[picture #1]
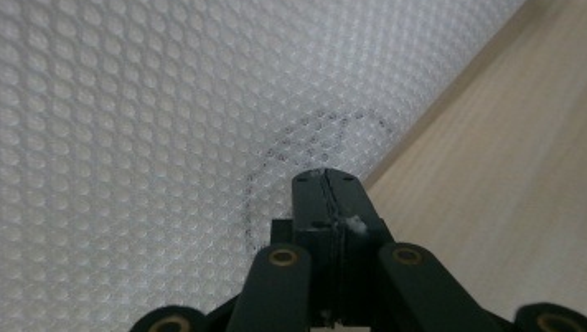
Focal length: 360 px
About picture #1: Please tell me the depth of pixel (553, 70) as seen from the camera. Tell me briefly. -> The camera sees pixel (553, 70) at a depth of 0.145 m.
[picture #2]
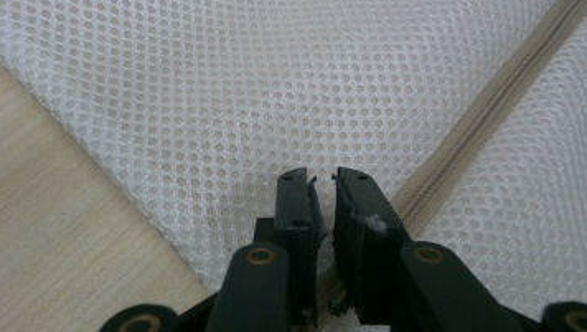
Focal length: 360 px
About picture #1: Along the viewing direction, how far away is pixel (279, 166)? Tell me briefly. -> Pixel (279, 166) lies at roughly 0.131 m from the camera.
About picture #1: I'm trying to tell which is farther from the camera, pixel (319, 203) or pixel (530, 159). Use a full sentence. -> Given pixel (319, 203) and pixel (530, 159), the farther one from the lens is pixel (530, 159).
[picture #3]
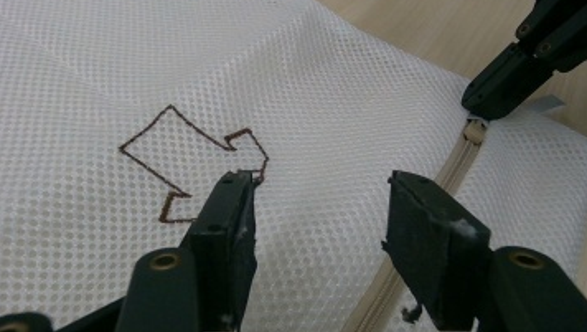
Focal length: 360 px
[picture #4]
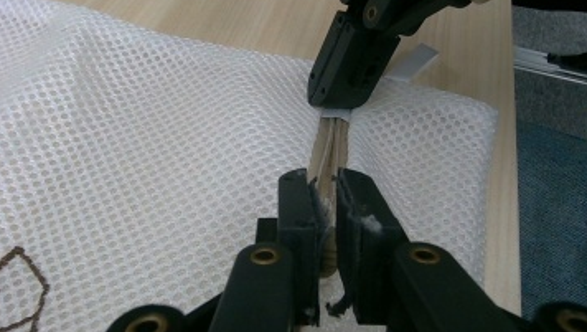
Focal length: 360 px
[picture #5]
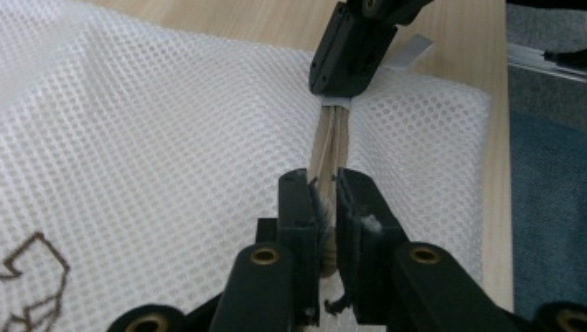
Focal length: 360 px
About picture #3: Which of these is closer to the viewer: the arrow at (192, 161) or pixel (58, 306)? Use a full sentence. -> Between pixel (58, 306) and the arrow at (192, 161), the nearer to the camera turns out to be pixel (58, 306).
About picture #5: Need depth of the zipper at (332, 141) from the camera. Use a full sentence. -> The camera is separated from the zipper at (332, 141) by 0.162 m.
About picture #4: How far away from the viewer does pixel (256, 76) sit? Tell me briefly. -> The camera sees pixel (256, 76) at a depth of 0.174 m.
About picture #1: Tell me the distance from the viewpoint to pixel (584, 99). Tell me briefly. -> The depth of pixel (584, 99) is 0.139 m.
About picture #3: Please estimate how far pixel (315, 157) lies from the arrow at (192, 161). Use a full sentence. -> The distance separating pixel (315, 157) and the arrow at (192, 161) is roughly 0.061 m.
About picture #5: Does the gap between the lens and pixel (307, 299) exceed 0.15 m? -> no
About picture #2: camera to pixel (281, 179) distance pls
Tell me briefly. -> The range from the camera to pixel (281, 179) is 0.096 m.
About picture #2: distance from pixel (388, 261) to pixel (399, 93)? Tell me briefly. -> As the crow flies, pixel (388, 261) to pixel (399, 93) is 0.091 m.
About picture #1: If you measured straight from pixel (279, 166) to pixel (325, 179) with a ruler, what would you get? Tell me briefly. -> The straight-line distance between pixel (279, 166) and pixel (325, 179) is 0.029 m.
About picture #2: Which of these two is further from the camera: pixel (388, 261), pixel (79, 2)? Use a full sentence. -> Comparing pixel (79, 2) and pixel (388, 261), the more distant object is pixel (79, 2).
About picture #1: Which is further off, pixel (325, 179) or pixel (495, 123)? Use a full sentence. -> Of pixel (325, 179) and pixel (495, 123), the one farther from the camera is pixel (495, 123).
